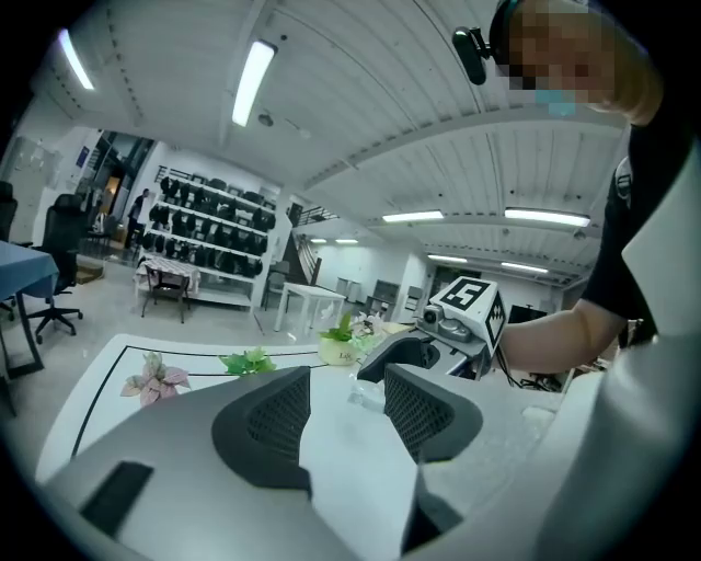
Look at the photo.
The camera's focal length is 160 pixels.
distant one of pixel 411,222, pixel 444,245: pixel 444,245
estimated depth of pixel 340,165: 2.5 m
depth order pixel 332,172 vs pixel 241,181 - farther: pixel 241,181
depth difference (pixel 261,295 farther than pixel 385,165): 0.9 m
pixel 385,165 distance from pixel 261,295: 3.2 m
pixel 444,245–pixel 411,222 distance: 2.1 m
